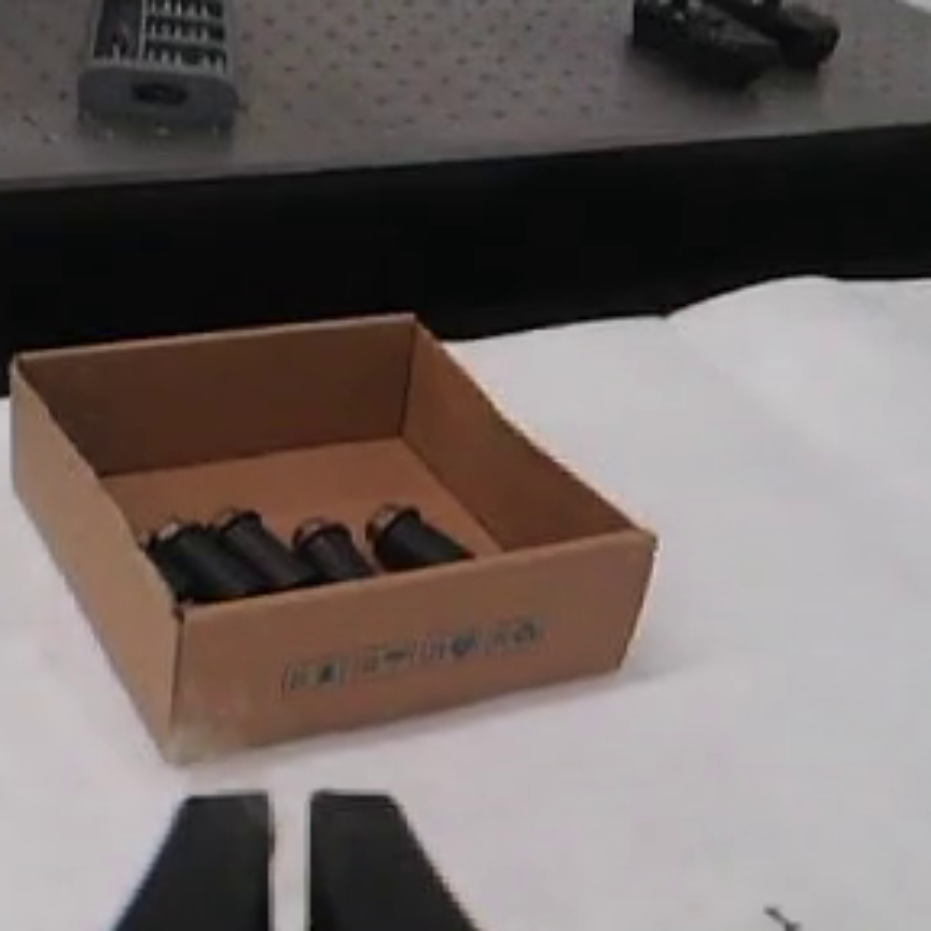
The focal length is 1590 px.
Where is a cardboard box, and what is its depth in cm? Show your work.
Position in the image: (418, 657)
Edge pixels: (59, 567), (570, 470)
Apparent size = √((570 - 59)² + (567 - 470)²) = 520 px
Real size ≈ 16.1 cm
Depth = focal length × real size / apparent size = 1590 × 16.1 / 520 = 49.2 cm
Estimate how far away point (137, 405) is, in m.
0.54
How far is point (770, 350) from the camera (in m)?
0.68
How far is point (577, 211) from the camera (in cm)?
73.6
